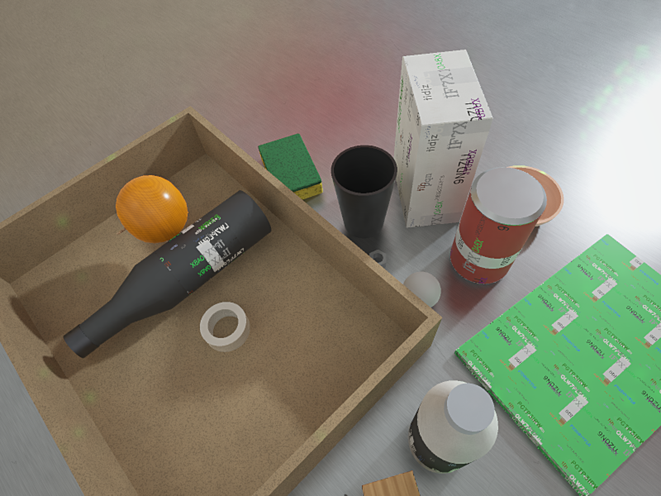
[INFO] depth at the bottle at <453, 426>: 29 cm.
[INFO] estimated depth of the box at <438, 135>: 40 cm.
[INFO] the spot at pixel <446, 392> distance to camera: 31 cm.
